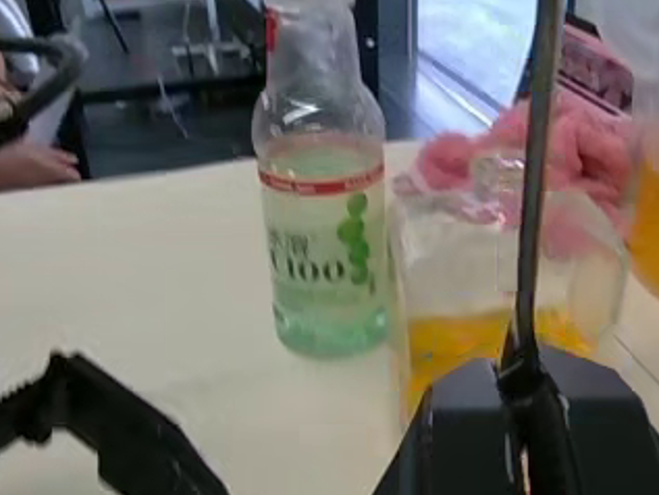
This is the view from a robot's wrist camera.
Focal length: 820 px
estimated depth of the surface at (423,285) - 0.326 m
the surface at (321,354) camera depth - 0.434 m
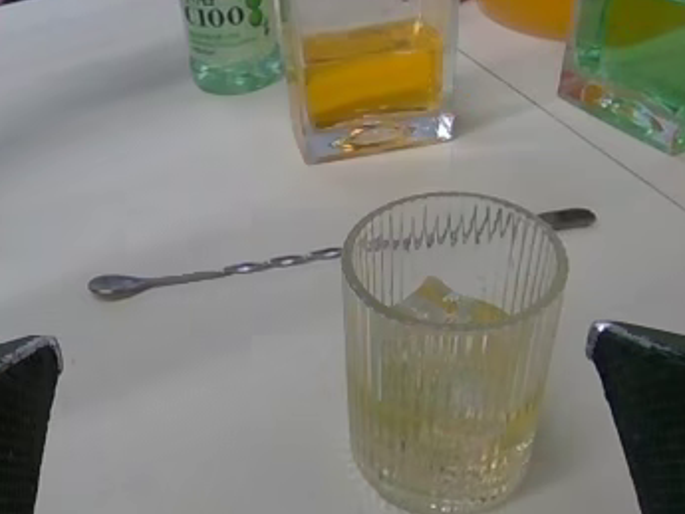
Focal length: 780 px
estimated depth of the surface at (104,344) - 0.346 m
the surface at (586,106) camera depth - 0.490 m
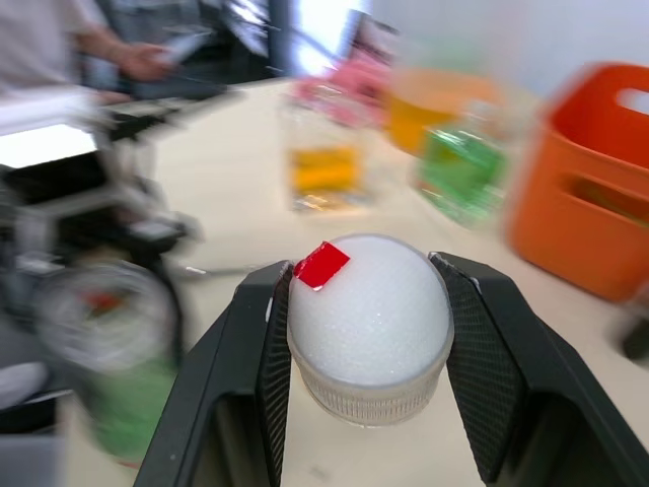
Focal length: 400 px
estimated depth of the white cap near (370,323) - 0.081 m
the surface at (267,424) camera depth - 0.061 m
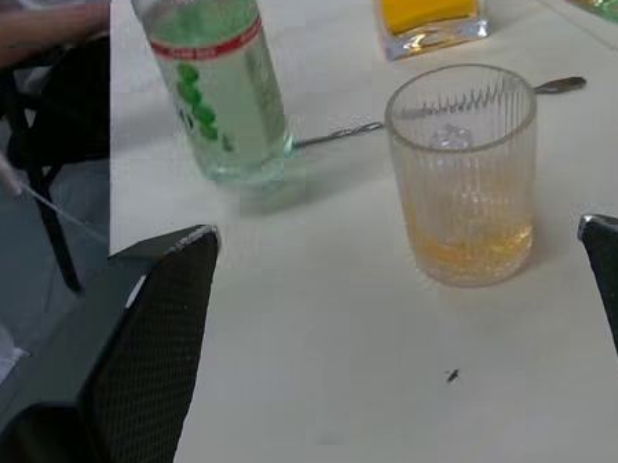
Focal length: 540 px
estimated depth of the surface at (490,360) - 0.252 m
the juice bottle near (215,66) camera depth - 0.280 m
